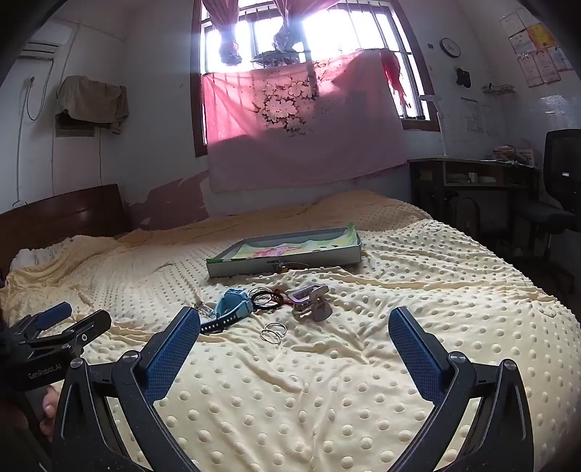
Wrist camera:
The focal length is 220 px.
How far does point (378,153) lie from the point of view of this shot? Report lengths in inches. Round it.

about 49 in

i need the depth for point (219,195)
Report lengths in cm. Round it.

about 149 cm

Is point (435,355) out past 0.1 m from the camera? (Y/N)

N

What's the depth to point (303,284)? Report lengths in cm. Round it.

about 38 cm

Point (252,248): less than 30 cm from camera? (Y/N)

N

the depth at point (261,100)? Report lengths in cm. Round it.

about 128 cm

